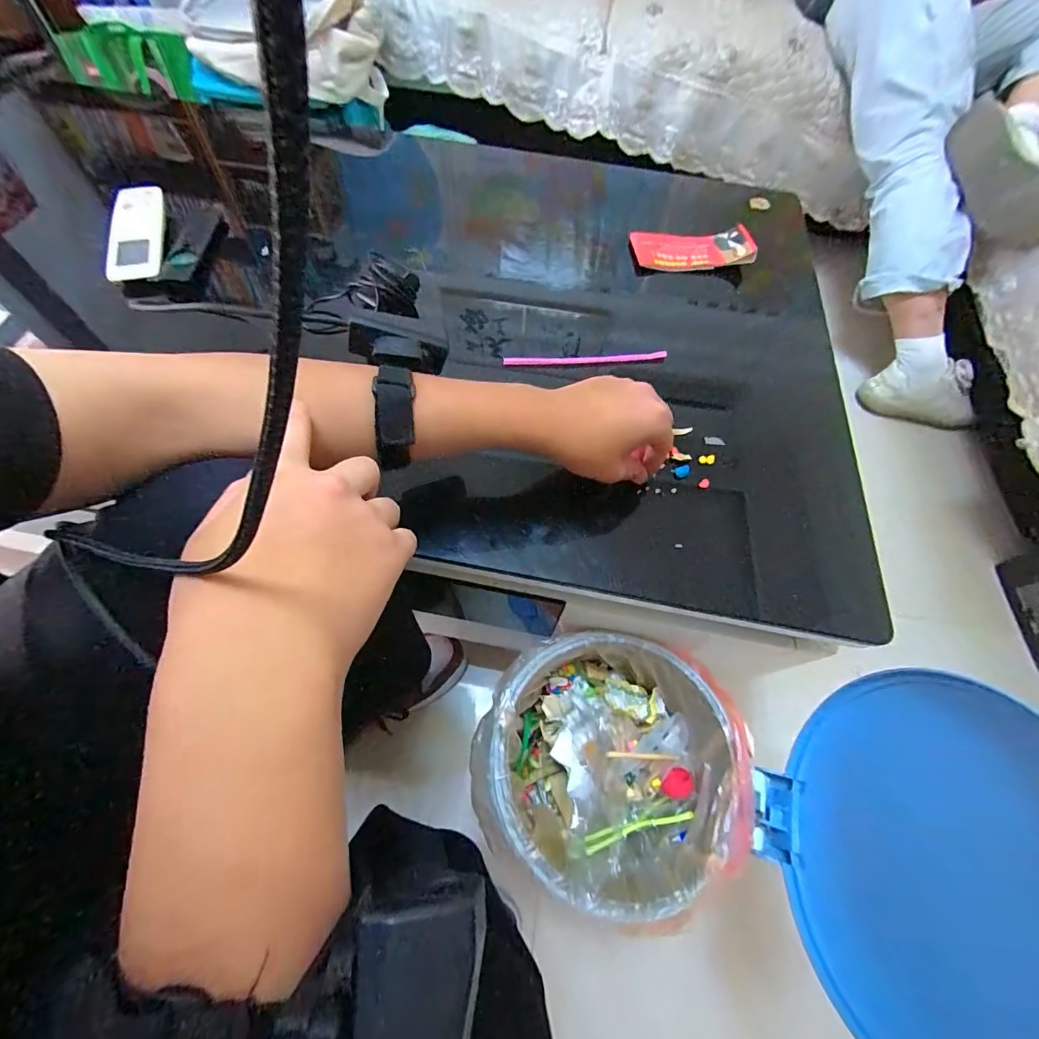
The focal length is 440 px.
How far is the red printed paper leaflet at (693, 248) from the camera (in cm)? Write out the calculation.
Edges: (632, 253), (757, 245)
Physical size ≈ 16.5 cm
Apparent size = sqrt((757 - 632)^2 + (253 - 245)^2) = 125 px
Distance from the camera = focal length * physical size / apparent size = 440 * 16.5 / 125 = 58.1 cm
